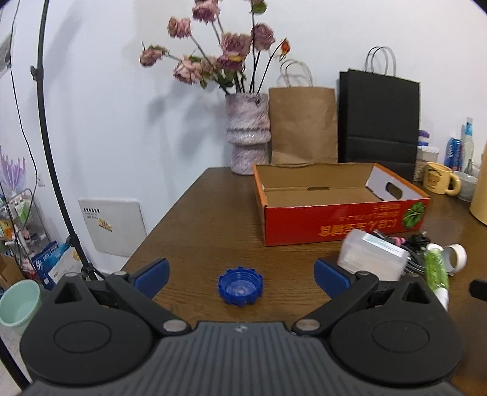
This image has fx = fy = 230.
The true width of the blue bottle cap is 5 centimetres.
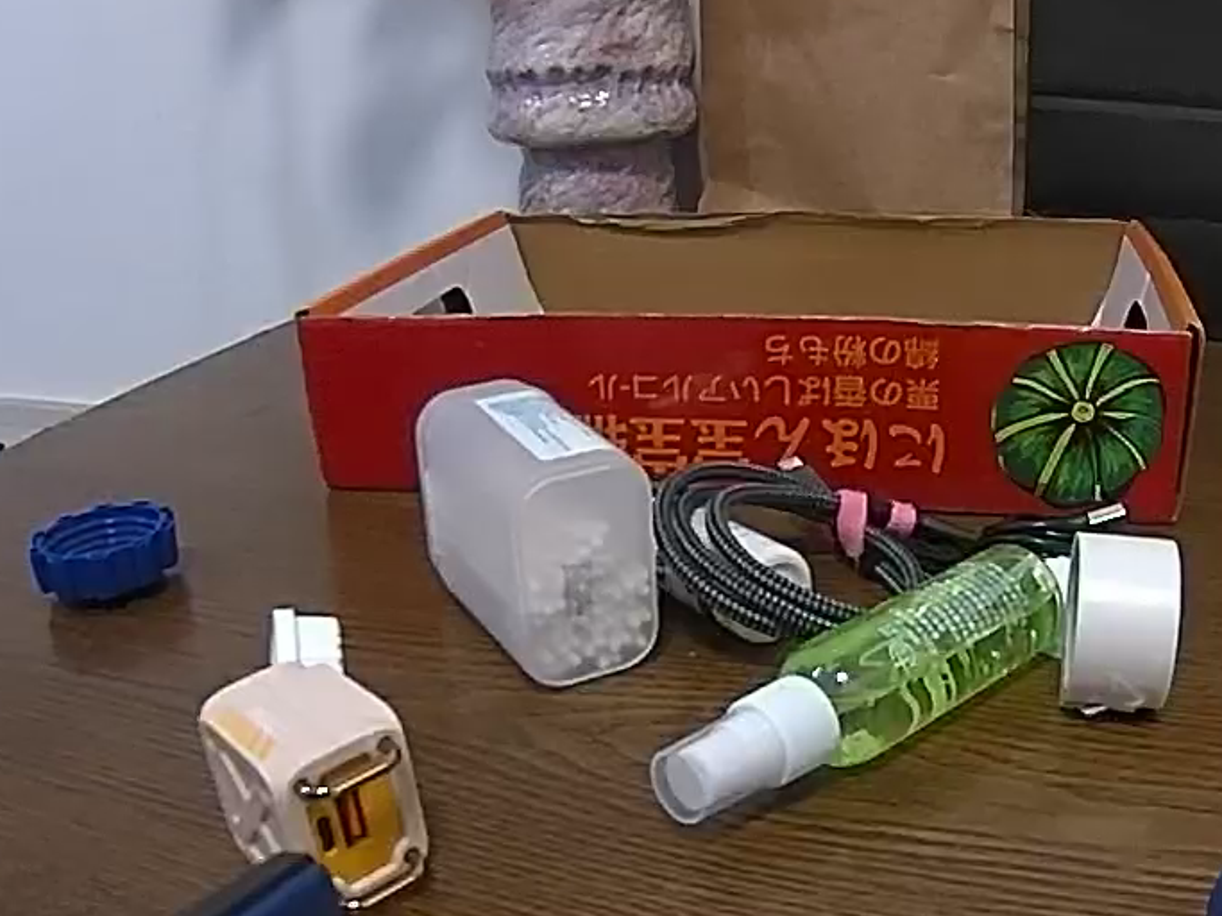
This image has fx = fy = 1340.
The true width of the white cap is 3 centimetres.
